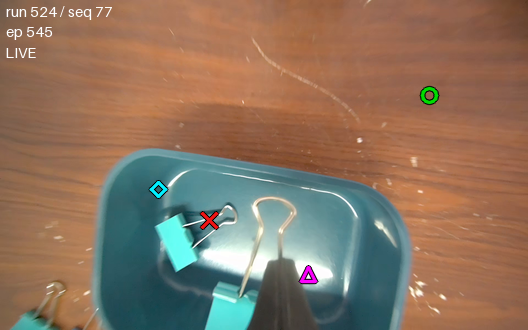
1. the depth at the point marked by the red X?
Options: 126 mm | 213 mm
213 mm
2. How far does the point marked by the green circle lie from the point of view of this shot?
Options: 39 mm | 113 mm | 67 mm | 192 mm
192 mm
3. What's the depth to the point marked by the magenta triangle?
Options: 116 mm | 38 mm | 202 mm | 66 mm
202 mm
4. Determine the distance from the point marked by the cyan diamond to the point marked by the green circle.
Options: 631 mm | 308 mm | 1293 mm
308 mm
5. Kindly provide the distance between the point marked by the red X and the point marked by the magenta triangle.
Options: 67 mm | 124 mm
124 mm
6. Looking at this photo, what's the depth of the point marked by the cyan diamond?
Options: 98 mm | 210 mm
210 mm
